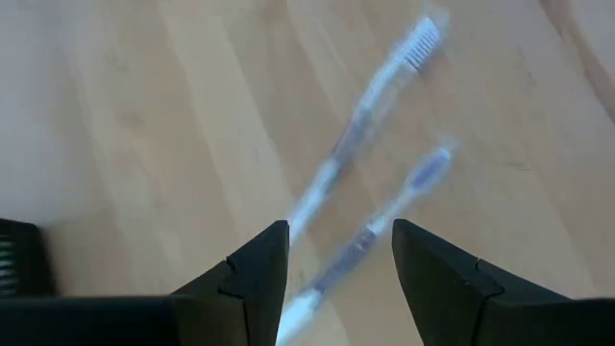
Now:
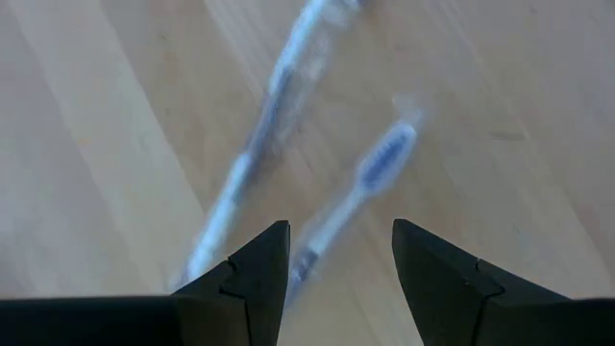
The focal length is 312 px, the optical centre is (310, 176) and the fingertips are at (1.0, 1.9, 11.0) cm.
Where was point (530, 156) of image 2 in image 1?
[531, 180]
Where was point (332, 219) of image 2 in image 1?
[387, 210]
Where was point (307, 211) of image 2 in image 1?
[370, 203]
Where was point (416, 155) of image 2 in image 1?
[450, 171]
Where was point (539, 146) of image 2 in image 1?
[537, 174]
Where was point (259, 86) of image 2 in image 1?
[345, 119]
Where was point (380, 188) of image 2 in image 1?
[424, 191]
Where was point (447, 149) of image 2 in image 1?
[472, 169]
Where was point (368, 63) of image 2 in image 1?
[421, 109]
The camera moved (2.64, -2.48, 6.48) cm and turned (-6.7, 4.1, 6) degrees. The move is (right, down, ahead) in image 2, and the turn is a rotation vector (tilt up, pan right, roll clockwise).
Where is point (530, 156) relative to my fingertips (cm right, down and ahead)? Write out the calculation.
In image 1: (531, 180)
Lens distortion: small
With the camera's turn undone = (531, 180) rotated by (6.7, -4.1, -6) degrees = (498, 123)
Shift in y = 123 − 156 = -33 px
Pixels from centre = 123 − 176 = -53 px
Depth = (focal length × move down − pixels from centre × move ahead) ÷ shift = (312 × (-2.48) − (-53) × 6.48) ÷ (-33) = (-773.76 − (-343.44)) ÷ (-33) = -430.32 ÷ (-33) = 13.0 cm
Right of the camera ≈ 9.3 cm
Down from the camera ≈ -0.9 cm
From the fingertips = (right, down, depth) − fingertips = (9.3, -0.9, 13.0) − (1.0, 1.9, 11.0) = (8.3, -2.8, 2.0) cm
Between the fingers? no
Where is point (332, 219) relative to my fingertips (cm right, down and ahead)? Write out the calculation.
In image 1: (387, 210)
Lens distortion: small
With the camera's turn undone = (387, 210) rotated by (6.7, -4.1, -6) degrees = (365, 166)
Shift in y = 166 − 219 = -53 px
Pixels from centre = 166 − 176 = -10 px
Depth = (focal length × move down − pixels from centre × move ahead) ÷ shift = (312 × (-2.48) − (-10) × 6.48) ÷ (-53) = (-773.76 − (-64.8)) ÷ (-53) = -708.96 ÷ (-53) = 13.4 cm
Right of the camera = (x − centre x) × depth ÷ focal length = (332 − 310) × 13.4 ÷ 312 = 0.9 cm
Down from the camera = (y − centre y) × depth ÷ focal length = (219 − 176) × 13.4 ÷ 312 = 1.8 cm
From the fingertips = (right, down, depth) − fingertips = (0.9, 1.8, 13.4) − (1.0, 1.9, 11.0) = (-0.1, -0.1, 2.4) cm
Between the fingers? no
